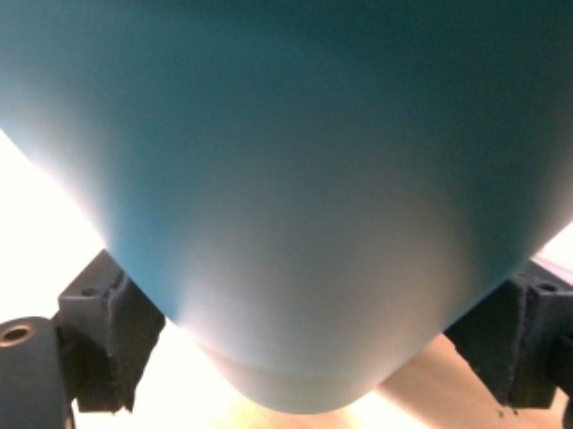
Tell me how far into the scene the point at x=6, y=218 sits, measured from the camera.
approx. 8.7 inches
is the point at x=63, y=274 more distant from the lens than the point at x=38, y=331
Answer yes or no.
yes
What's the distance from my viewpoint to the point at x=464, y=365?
approx. 6.4 inches
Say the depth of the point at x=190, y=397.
approx. 6.1 inches
